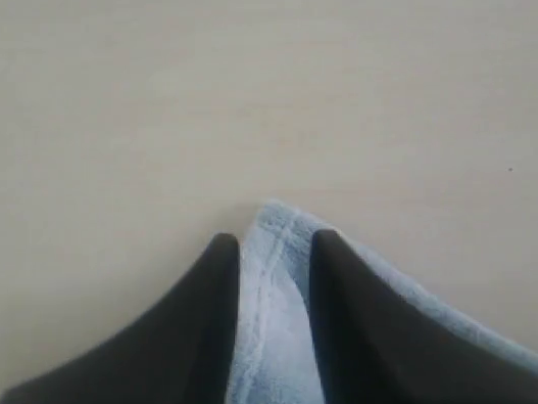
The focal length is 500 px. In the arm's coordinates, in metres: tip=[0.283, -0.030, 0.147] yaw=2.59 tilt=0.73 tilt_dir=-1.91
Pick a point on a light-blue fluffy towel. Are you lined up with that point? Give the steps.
Light-blue fluffy towel: pixel (273, 390)
Where the gripper would land if it went straight down: (334, 321)
Offset right in the picture ~ -0.032 m
Offset up in the picture ~ -0.032 m
Picture right, in the arm's axes = (cos(yaw), sin(yaw)) = (cos(2.59), sin(2.59)) = (-0.852, 0.524)
Picture up, in the arm's axes = (-sin(yaw), cos(yaw)) = (-0.524, -0.852)
Move = offset right * picture right + offset up * picture up = -0.032 * (-0.852, 0.524) + (-0.032) * (-0.524, -0.852) = (0.044, 0.010) m
New position = tip + move = (0.283, -0.030) + (0.044, 0.010) = (0.327, -0.020) m
Length of the move = sqrt(0.044**2 + 0.010**2) = 0.045 m
Lined up (within 0.02 m)? 0.045 >= 0.02, so no
